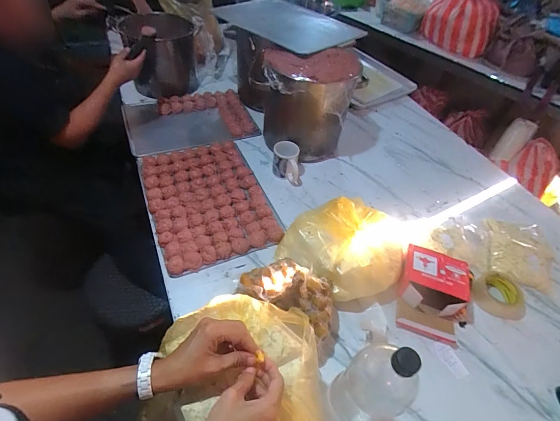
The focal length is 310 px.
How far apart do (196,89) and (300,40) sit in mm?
505

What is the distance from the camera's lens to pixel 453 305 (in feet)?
2.349

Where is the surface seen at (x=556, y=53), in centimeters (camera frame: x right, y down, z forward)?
(144.4, -82.0, 162.3)

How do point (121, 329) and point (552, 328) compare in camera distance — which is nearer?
point (552, 328)

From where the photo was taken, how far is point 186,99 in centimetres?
116.7

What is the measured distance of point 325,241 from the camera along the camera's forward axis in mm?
720

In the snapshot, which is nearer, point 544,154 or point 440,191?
point 440,191

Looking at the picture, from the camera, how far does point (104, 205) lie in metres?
1.040

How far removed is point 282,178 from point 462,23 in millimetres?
1654

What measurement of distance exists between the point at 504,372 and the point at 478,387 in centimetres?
7.9

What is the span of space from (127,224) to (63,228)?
20.3 centimetres

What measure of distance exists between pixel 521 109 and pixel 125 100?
6.890ft

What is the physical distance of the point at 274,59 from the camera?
2.890 feet

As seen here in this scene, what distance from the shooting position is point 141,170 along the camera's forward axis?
93.2 cm

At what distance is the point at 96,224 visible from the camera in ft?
3.439

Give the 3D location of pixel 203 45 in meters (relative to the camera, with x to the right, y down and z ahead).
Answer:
(-0.300, -0.645, 1.219)

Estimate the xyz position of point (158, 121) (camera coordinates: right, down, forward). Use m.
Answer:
(-0.431, -0.314, 1.101)

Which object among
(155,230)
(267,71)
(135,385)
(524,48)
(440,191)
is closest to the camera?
(135,385)

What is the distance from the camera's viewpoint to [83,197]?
1.021 m

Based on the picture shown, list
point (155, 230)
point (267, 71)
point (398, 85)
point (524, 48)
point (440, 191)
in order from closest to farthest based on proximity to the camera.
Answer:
point (155, 230)
point (267, 71)
point (440, 191)
point (398, 85)
point (524, 48)

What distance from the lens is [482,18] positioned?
1.729 m

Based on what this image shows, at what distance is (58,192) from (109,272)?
313 millimetres

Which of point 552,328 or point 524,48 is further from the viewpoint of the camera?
point 524,48
